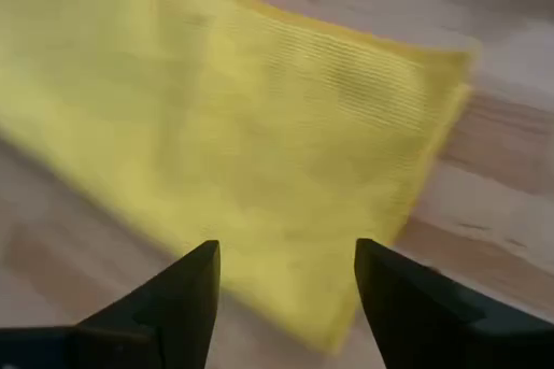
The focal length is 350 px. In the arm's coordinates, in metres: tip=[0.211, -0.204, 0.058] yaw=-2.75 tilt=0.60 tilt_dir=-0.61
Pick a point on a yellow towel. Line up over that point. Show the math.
Yellow towel: pixel (245, 123)
Where the gripper would land: (327, 249)
Offset right in the picture ≈ -0.044 m
Offset up in the picture ≈ 0.070 m
Picture right, in the arm's axes = (cos(yaw), sin(yaw)) = (cos(-2.75), sin(-2.75)) = (-0.924, -0.382)
Picture up, in the arm's axes = (-sin(yaw), cos(yaw)) = (0.382, -0.924)
Move = offset right × picture right + offset up × picture up = -0.044 × (-0.924, -0.382) + 0.070 × (0.382, -0.924) = (0.067, -0.048) m
Target = tip + move = (0.211, -0.204) + (0.067, -0.048) = (0.278, -0.252) m
Distance to move = √(0.067² + (-0.048)²) = 0.082 m
Already lined up (within 0.02 m)? 0.082 ≥ 0.02, so no
